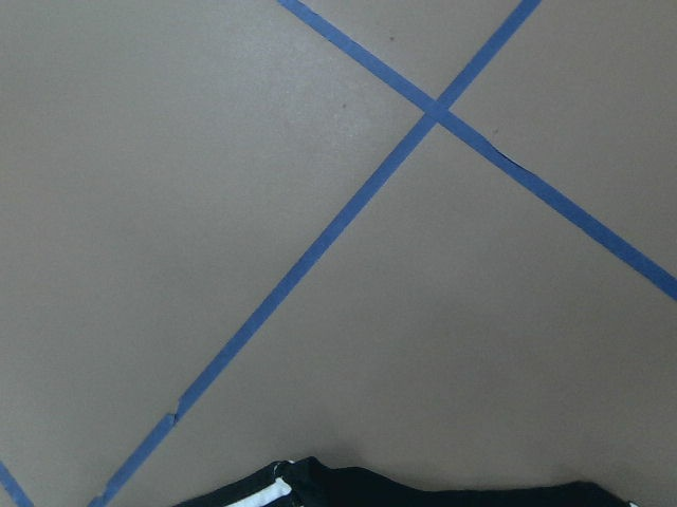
How far into the scene is the spot at <372, 33>, counting from the camera (mm)? Answer: 334
How far back from the lens is the spot at <296, 207> (mm)? Answer: 329
How far apart, point to point, are the spot at <390, 158> and the spot at <339, 227> (mm)? Answer: 56
